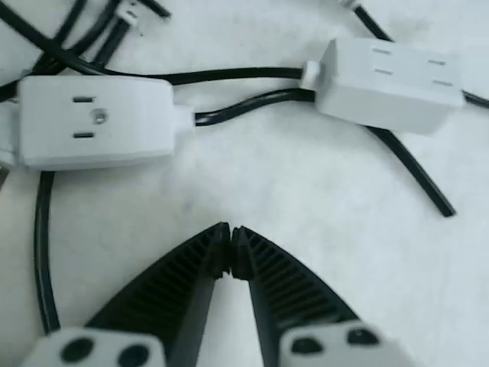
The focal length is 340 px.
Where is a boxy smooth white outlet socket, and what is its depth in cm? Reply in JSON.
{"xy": [377, 83], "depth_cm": 15.0}
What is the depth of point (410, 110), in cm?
15.7
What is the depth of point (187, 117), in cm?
14.6
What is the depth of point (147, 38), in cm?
15.8
